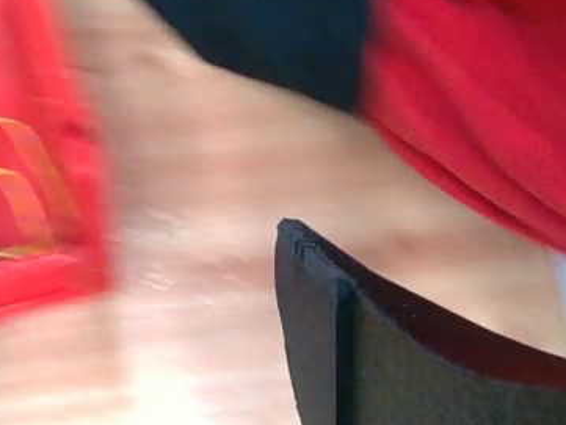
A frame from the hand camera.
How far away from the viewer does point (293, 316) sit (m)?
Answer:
Close to 0.135 m.
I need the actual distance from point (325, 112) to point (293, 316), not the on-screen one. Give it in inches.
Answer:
roughly 9.6 in
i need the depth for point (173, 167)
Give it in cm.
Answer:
Approximately 33.1 cm.
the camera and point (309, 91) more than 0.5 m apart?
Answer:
nope
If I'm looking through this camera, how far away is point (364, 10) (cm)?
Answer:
Approximately 30.4 cm.
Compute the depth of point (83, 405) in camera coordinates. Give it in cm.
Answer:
Approximately 29.4 cm.
